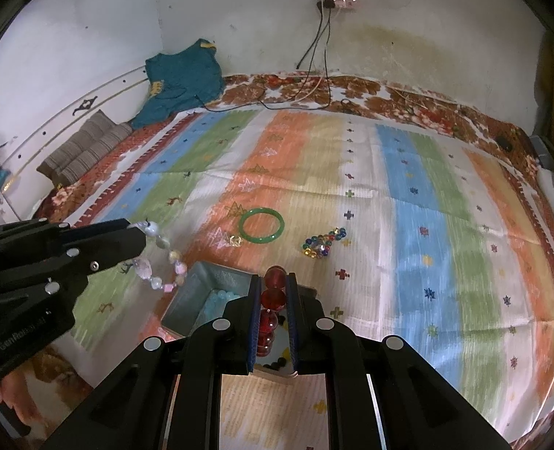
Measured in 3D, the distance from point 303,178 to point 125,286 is 36.5 cm.
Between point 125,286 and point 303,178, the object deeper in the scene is point 303,178.
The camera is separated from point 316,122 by 59.9 cm.
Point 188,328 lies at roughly 22.6 cm from the camera.
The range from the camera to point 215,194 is 40.3 cm.
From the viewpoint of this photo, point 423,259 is 28.8 cm away.
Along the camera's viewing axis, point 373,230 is 32.6 cm out.
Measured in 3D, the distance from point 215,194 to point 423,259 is 37.2 cm.
